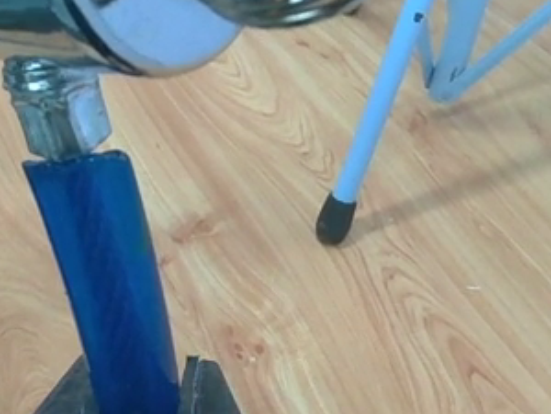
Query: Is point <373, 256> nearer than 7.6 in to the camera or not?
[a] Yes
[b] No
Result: [b]
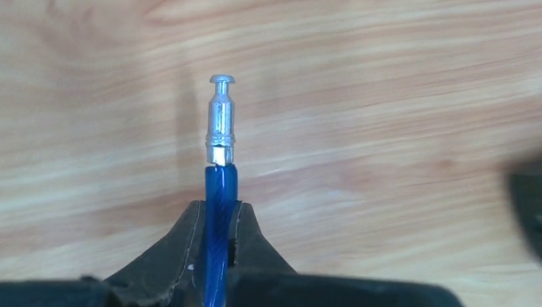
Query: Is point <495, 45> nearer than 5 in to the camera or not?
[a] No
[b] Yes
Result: [a]
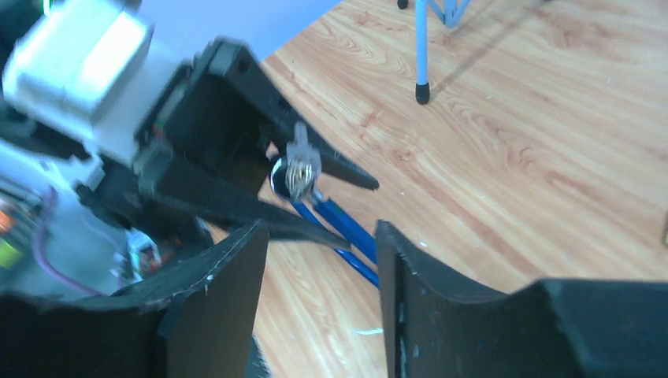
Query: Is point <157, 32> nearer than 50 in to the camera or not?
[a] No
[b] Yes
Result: [b]
